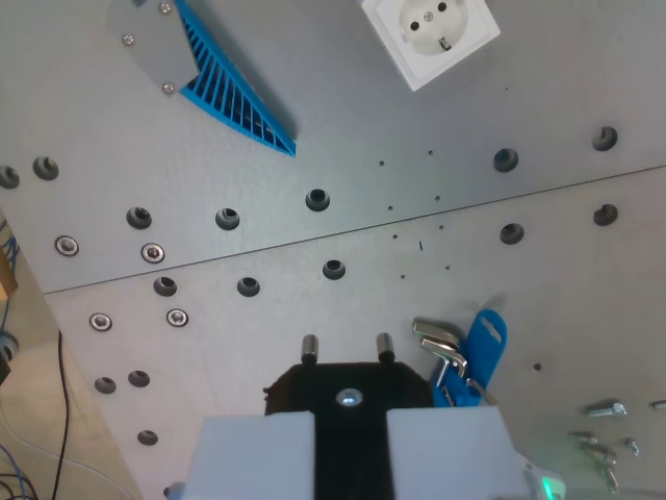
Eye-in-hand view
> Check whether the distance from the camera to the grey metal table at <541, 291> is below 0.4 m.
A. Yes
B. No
B
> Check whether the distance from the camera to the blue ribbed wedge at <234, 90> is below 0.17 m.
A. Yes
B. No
B
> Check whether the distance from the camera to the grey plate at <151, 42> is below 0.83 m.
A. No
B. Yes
B
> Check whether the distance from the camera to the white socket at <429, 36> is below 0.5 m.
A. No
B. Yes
B
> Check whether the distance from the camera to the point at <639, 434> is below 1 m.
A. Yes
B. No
A
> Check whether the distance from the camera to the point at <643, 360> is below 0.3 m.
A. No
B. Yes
A
